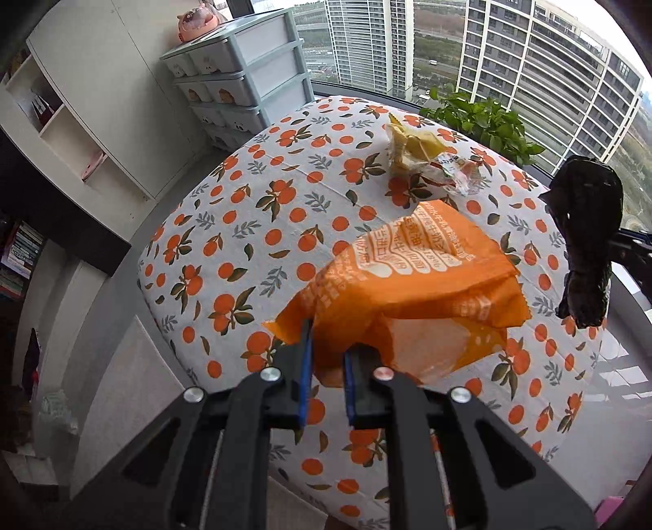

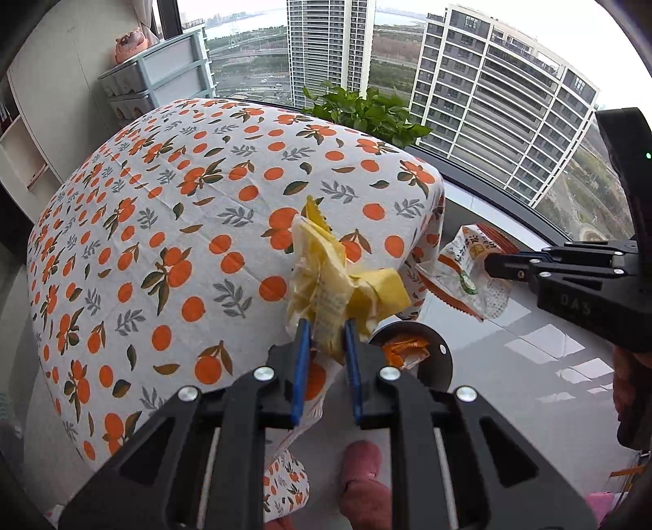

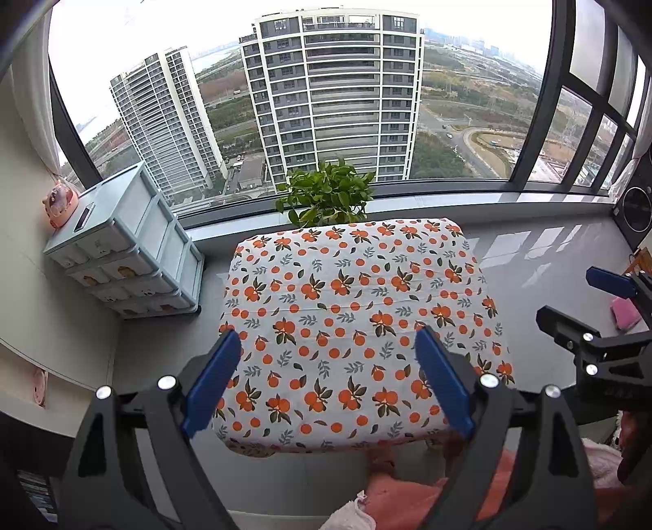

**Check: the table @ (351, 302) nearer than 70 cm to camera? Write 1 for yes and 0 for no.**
1

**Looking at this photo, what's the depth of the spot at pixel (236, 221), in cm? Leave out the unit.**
135.3

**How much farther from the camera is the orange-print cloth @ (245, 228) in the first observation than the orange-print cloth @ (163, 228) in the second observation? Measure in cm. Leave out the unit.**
8.7

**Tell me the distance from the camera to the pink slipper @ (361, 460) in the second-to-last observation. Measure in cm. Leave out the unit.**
56.7

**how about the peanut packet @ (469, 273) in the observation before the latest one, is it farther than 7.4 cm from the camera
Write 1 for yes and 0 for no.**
1

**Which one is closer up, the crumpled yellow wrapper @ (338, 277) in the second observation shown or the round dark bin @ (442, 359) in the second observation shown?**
crumpled yellow wrapper

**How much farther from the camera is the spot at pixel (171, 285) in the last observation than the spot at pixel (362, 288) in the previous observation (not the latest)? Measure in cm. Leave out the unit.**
89.5

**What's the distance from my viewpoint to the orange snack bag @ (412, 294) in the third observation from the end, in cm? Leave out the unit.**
9.5

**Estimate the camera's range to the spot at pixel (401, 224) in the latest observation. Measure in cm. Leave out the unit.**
67.8

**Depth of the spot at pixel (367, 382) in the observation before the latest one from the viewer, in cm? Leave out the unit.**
7.8

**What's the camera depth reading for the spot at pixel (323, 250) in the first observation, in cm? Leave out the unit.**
27.4

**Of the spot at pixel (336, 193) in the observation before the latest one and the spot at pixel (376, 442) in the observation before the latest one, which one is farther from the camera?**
spot at pixel (376, 442) in the observation before the latest one

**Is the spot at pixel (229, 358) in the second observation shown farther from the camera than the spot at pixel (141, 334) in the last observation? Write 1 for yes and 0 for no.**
0

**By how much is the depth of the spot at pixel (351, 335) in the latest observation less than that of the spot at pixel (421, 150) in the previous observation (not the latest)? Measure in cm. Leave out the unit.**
47.5

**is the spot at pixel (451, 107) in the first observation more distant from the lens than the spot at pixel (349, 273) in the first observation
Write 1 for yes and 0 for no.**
1

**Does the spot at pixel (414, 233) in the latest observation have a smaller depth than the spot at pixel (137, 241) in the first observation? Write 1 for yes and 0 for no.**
1

